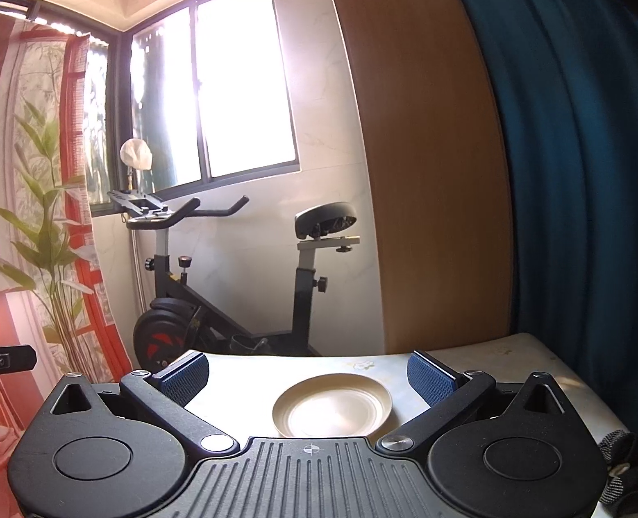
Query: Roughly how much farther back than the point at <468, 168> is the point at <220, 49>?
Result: 29.0 inches.
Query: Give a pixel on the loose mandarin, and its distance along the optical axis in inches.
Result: Not in view.
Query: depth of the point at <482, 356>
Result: 21.9 inches.
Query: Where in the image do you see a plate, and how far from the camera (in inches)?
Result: <332, 407>, 18.8 inches
